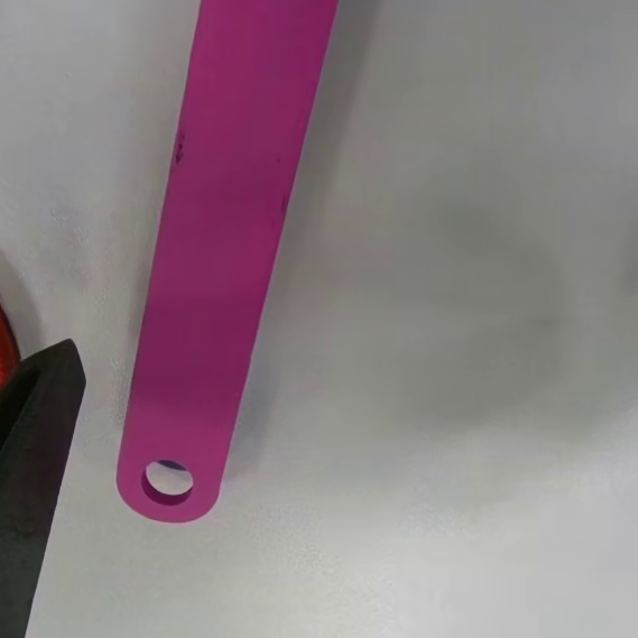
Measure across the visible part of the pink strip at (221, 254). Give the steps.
Real size ~ 2.0 cm
Edges: (157, 239), (273, 266)
Apparent size = sqrt((273 - 157)**2 + (266 - 239)**2) = 119 px
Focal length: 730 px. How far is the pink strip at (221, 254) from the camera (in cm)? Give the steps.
Depth = focal length * real size / apparent size = 730 * 2.0 / 119 = 12.3 cm
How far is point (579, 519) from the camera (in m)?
0.15
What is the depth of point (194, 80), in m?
0.11
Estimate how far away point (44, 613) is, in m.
0.16
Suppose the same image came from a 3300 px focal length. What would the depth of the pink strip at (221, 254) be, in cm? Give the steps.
Depth = focal length * real size / apparent size = 3300 * 2.0 / 119 = 55.5 cm
